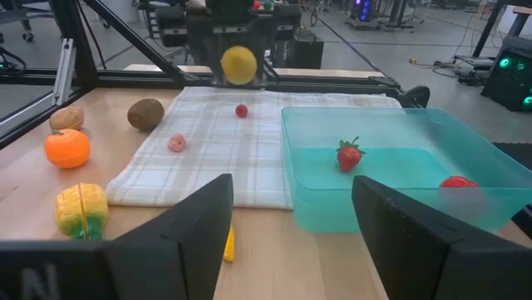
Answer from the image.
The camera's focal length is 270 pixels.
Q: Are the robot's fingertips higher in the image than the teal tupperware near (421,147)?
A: No.
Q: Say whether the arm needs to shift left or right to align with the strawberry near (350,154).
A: Right, that's it.
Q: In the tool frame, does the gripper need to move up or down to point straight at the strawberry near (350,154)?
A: It's down.
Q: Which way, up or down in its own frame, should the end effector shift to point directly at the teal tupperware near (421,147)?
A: Go down.
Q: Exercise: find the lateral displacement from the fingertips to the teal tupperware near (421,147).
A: Close to 248 millimeters right.
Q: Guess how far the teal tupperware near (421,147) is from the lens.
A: Around 442 millimeters.
